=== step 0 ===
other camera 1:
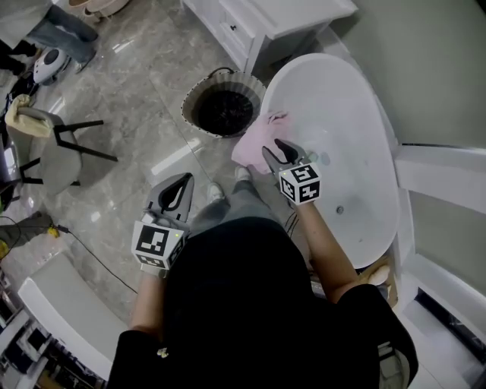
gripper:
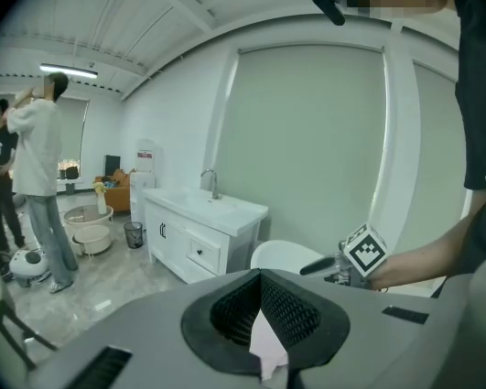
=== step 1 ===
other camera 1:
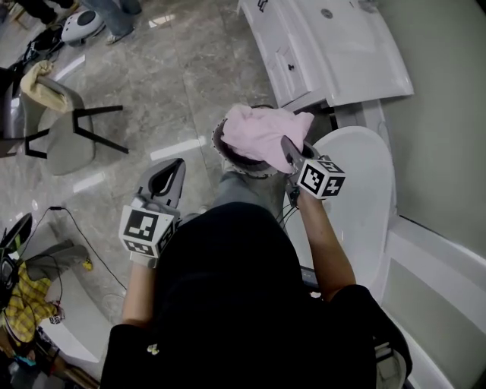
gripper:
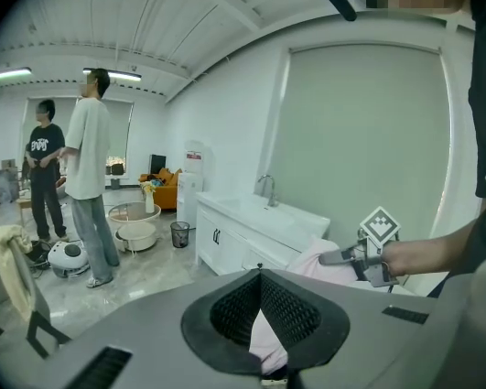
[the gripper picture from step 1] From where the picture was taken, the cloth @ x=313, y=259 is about 0.29 m away.
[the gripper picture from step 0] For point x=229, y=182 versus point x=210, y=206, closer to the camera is point x=210, y=206.
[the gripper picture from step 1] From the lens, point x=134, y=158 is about 3.79 m away.
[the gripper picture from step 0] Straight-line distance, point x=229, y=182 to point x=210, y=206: 0.43 m.
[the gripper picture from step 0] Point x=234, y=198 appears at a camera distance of 1.27 m.
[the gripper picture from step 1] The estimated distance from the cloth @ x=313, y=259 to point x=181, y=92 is 4.62 m.
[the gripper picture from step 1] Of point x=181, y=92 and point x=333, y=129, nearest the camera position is point x=333, y=129.
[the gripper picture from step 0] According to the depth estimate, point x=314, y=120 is 1.03 m from the camera.
